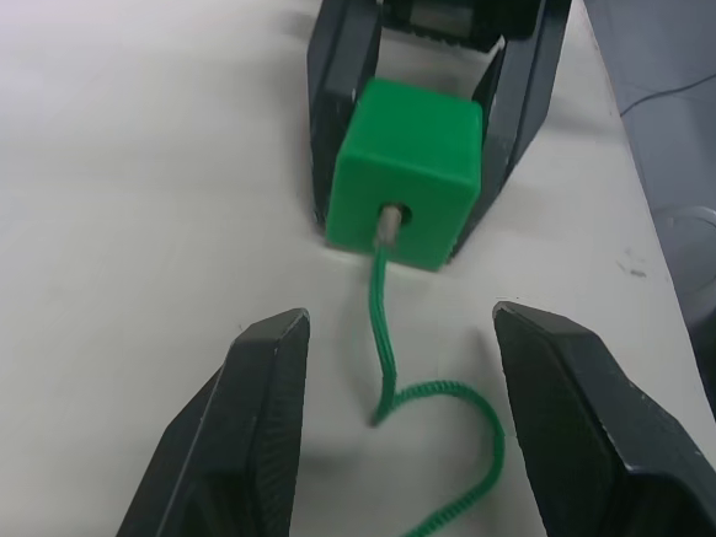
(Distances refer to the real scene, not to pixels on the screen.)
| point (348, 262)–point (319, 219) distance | 13 millimetres |
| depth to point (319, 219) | 121 millimetres |
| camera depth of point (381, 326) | 101 millimetres |
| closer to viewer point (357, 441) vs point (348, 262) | point (357, 441) |
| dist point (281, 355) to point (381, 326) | 33 millimetres |
